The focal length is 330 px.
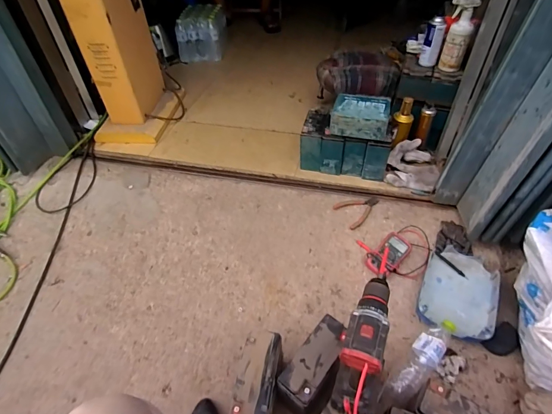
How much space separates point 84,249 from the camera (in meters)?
1.10

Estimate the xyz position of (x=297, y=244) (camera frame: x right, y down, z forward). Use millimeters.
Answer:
(67, 117, 1052)

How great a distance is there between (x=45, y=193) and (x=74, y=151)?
211 mm

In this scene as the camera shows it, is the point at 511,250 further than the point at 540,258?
Yes

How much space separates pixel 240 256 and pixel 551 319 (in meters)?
0.76

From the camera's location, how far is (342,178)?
3.974 ft

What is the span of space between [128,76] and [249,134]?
0.51 metres

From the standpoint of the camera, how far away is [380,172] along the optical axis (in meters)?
1.16

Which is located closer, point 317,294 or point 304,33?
point 317,294

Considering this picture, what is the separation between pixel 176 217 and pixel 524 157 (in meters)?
1.00

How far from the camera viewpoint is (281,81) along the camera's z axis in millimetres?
1847

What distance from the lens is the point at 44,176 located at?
4.211ft

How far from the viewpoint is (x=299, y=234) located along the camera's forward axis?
1068 millimetres

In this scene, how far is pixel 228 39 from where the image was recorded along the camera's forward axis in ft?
7.57

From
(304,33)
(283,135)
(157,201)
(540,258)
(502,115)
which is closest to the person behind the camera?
(540,258)

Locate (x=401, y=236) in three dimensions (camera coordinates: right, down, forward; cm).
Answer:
(37.8, 8.9, 100.2)

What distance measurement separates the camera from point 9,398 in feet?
2.68

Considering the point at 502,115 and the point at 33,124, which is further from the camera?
the point at 33,124

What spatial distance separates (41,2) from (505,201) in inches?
65.66

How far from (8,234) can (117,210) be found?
1.225ft

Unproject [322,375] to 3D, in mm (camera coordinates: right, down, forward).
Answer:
(93, 335, 662)

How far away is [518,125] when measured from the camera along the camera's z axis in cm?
81.3

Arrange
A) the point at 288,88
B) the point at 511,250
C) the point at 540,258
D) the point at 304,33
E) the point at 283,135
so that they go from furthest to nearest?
the point at 304,33
the point at 288,88
the point at 283,135
the point at 511,250
the point at 540,258
